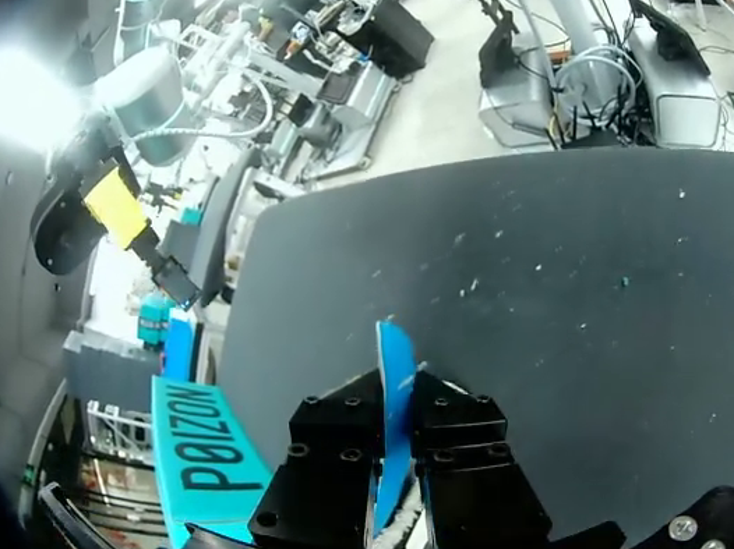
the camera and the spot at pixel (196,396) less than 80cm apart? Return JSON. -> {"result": true}
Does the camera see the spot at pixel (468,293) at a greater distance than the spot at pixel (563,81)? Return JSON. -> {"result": false}
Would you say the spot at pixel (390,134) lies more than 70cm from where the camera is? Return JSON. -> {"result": true}
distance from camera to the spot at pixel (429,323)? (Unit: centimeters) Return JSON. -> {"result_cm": 20}
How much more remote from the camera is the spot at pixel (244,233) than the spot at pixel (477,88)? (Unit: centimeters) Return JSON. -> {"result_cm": 161}
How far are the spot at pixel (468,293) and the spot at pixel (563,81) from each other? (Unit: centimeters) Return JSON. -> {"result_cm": 79}
